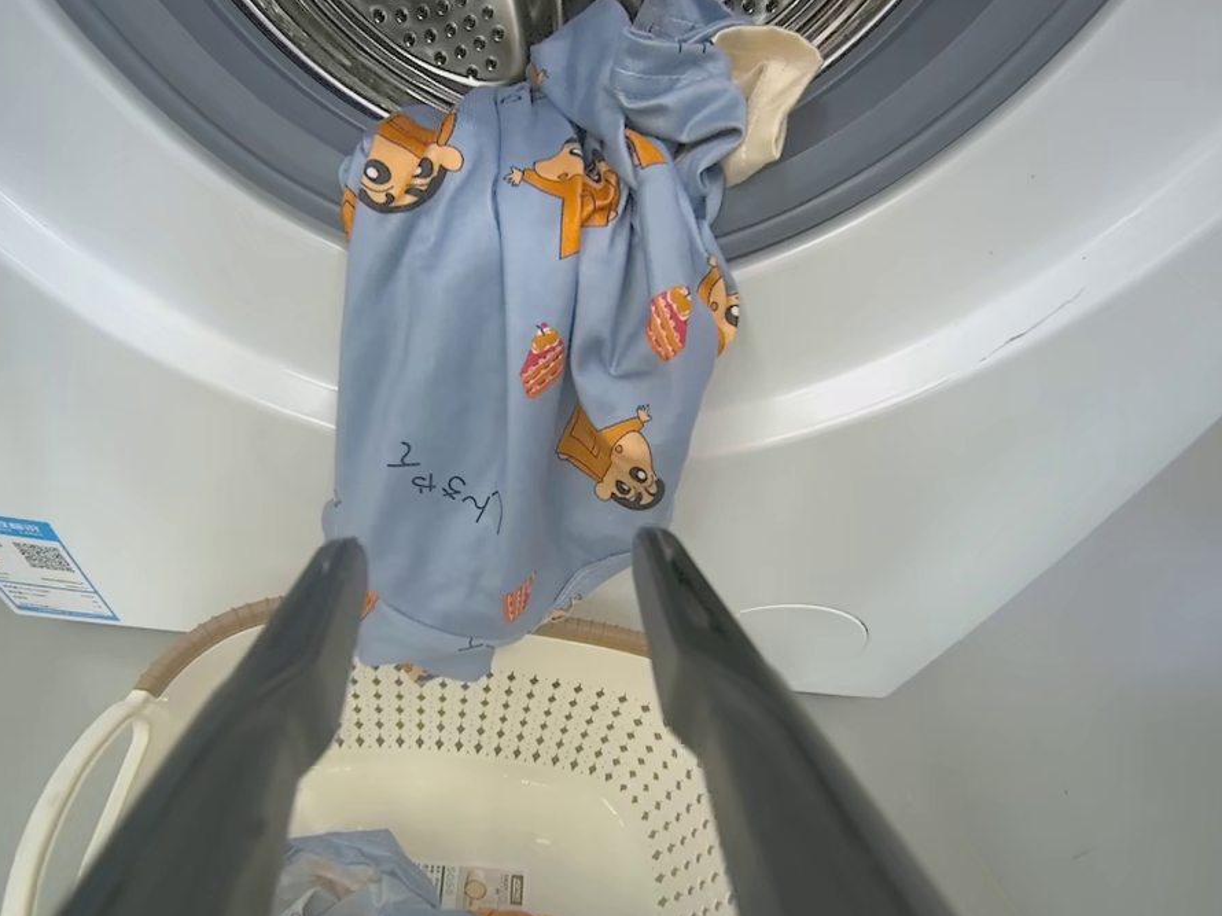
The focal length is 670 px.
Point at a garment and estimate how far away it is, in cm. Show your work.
Location: (507, 365)
Opposite edges: (348, 268), (707, 380)
Apparent size = √((707 - 348)² + (380 - 268)²) = 376 px
True size ≈ 11.9 cm
Depth = focal length · true size / apparent size = 670 · 11.9 / 376 = 21.2 cm
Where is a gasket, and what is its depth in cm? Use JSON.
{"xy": [919, 91], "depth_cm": 18.9}
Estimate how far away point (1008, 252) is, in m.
0.223
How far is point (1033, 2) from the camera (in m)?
0.170
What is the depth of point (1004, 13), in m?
0.173
